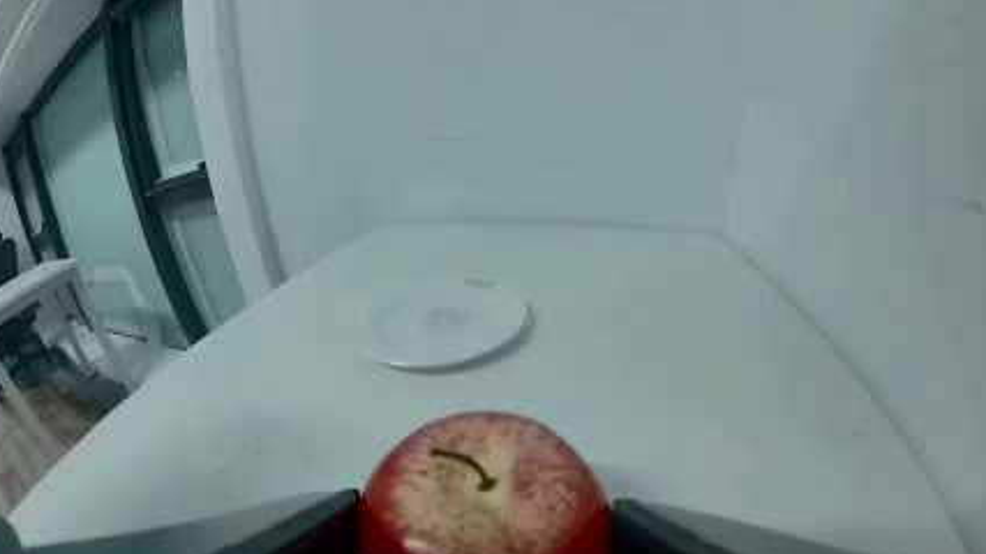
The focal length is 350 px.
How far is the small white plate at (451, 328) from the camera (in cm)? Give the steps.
Actual span ≈ 13.9 cm
Edges: (373, 345), (528, 306)
Span in pixels = sqrt((528 - 373)^2 + (345 - 306)^2) = 160 px
Distance from the camera = focal length * actual span / span in pixels = 350 * 13.9 / 160 = 30.4 cm
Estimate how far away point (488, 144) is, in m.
0.54
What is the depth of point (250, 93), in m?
0.57
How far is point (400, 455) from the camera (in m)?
0.09
